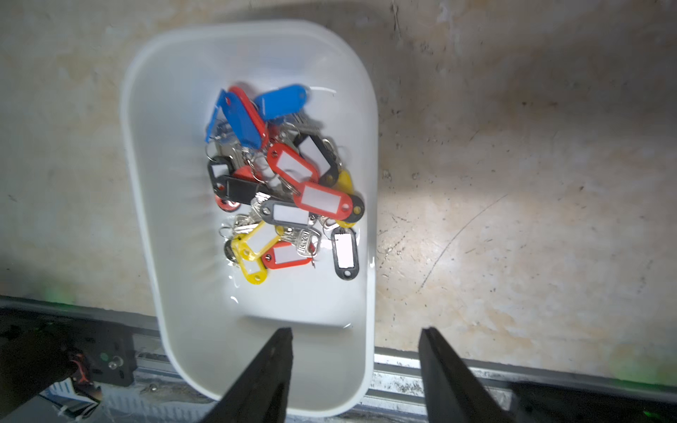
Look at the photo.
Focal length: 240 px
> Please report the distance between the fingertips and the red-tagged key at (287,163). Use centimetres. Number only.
14.2
